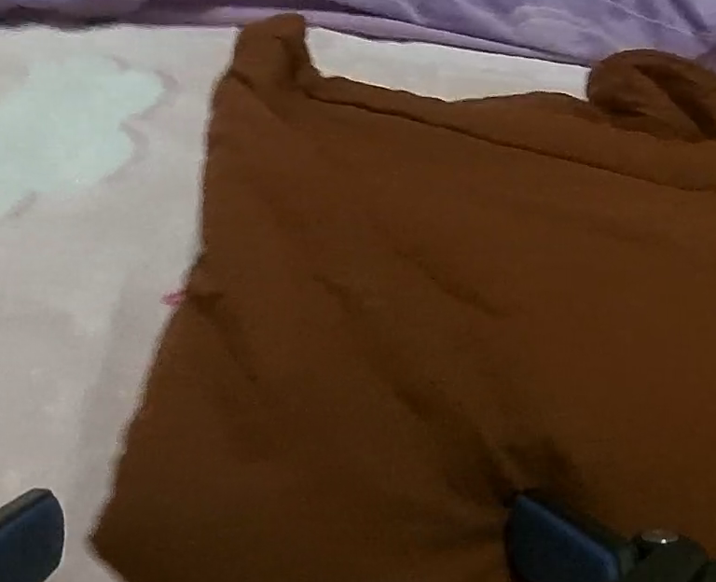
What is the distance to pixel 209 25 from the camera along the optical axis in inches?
15.81

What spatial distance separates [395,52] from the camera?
0.42m

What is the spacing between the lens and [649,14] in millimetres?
483

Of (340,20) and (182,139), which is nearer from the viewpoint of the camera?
(182,139)

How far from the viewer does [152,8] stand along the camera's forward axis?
1.297 feet

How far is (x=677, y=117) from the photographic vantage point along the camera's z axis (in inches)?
12.51

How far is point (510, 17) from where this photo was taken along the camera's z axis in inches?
18.06

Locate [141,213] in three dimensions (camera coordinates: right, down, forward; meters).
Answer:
(-0.084, -0.031, 0.264)

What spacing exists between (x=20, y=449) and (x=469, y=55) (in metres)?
0.37

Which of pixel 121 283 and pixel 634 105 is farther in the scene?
pixel 634 105

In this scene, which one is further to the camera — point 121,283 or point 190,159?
point 190,159

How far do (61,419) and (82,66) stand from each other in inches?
8.91

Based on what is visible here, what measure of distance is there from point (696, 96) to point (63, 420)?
321 mm

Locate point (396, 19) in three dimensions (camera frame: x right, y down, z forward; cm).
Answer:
(2.8, -18.0, 44.1)

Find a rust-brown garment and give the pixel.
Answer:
[555,315]

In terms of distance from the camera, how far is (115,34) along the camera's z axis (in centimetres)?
37.4

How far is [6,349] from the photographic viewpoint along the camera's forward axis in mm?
204

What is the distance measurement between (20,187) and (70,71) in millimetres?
104
